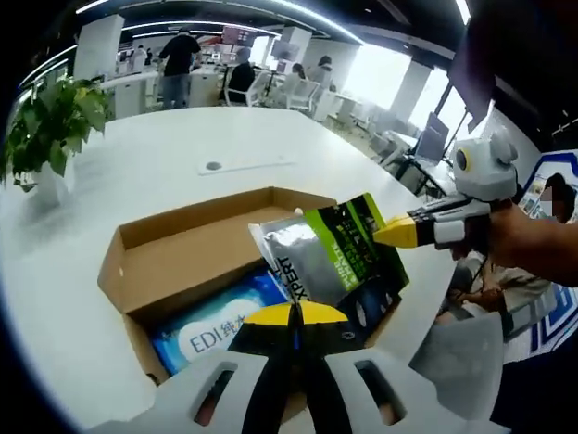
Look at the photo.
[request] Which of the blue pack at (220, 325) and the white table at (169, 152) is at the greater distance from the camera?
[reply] white table
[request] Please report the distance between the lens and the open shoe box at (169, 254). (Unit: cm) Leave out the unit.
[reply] 22.7
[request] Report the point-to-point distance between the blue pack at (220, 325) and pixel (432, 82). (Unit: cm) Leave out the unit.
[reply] 538.9
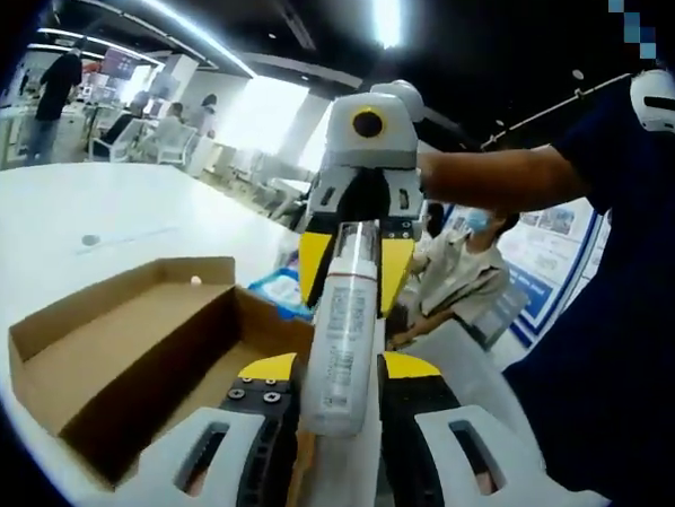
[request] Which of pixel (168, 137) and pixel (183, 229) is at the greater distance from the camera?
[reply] pixel (168, 137)
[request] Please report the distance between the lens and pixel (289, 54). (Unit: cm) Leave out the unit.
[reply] 324.4
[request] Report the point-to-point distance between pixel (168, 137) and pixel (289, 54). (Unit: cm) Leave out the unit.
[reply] 284.5
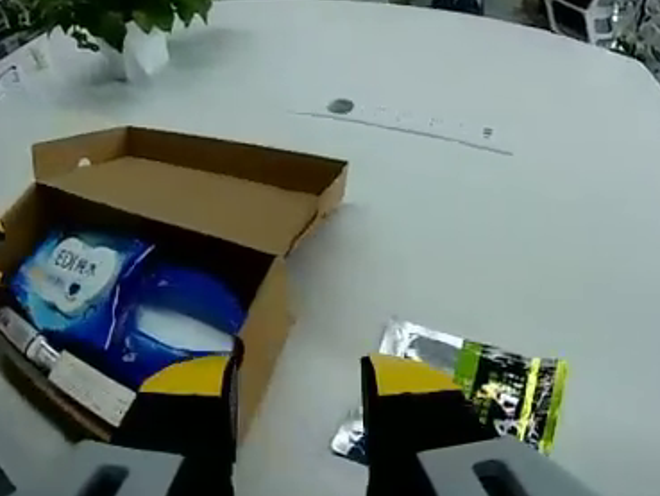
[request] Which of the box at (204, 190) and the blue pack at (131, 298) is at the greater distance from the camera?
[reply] box
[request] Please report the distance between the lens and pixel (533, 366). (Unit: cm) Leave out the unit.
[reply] 26.7
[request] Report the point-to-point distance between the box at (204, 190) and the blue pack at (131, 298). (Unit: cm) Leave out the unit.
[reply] 13.3
